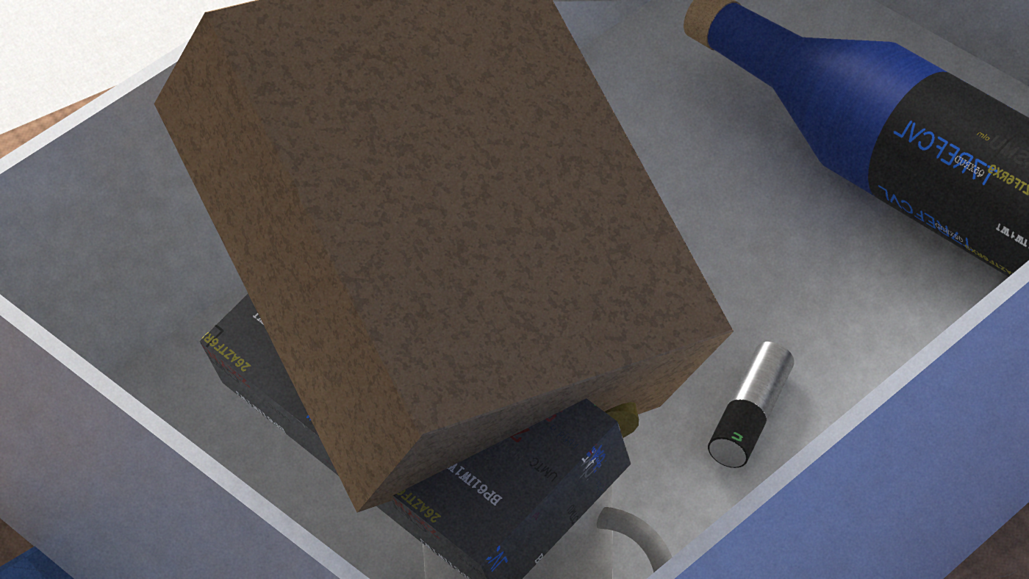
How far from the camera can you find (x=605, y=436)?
1.273 metres

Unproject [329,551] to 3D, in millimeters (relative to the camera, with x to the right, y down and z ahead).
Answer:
(-76, 107, 1223)

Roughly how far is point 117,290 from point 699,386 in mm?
297

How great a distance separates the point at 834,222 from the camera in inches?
62.71

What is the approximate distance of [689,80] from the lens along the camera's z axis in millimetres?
1677

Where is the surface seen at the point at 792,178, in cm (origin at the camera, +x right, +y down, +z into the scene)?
(15.0, -6.0, 161.8)

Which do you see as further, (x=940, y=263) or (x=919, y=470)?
(x=940, y=263)

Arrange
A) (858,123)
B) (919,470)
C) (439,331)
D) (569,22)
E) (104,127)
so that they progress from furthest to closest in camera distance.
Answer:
(569,22)
(858,123)
(104,127)
(919,470)
(439,331)

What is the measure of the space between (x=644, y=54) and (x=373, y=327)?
50.7cm

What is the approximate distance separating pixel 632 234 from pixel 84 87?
1595 millimetres

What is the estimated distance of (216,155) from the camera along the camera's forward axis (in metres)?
1.296

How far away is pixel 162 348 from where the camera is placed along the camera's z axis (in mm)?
1540

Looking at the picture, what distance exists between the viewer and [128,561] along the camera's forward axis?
54.02 inches

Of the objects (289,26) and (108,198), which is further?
(108,198)

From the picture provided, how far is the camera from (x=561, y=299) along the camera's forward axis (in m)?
1.271

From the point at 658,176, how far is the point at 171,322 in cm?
27.8

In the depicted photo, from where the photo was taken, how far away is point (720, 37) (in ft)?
5.367
